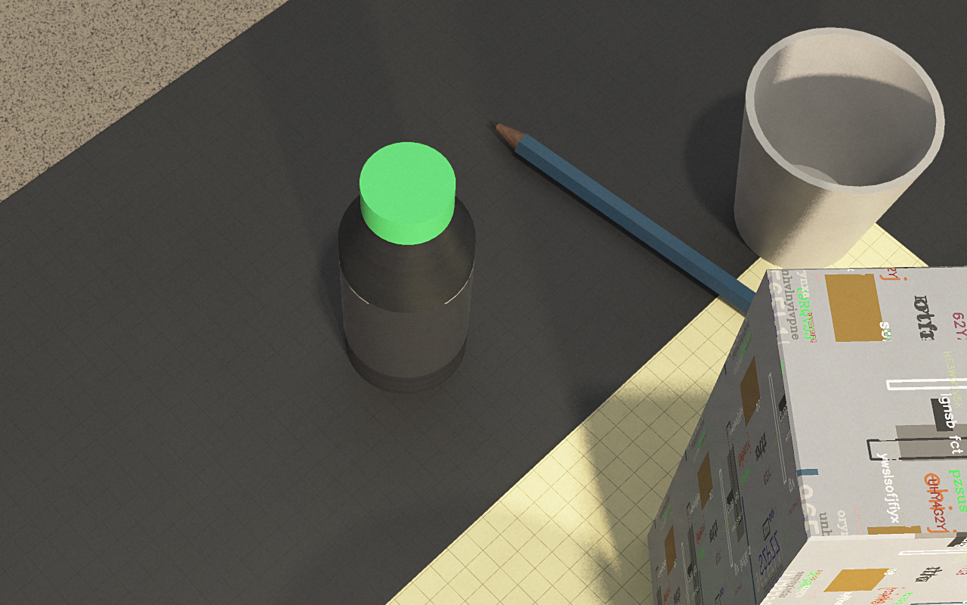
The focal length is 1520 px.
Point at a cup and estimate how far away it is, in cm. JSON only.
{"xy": [831, 135], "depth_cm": 59.7}
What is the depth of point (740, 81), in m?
0.638
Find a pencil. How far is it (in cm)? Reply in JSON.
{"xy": [628, 217], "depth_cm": 59.3}
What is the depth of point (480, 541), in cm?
53.9
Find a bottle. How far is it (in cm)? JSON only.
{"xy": [406, 271], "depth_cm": 48.9}
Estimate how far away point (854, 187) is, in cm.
52.6
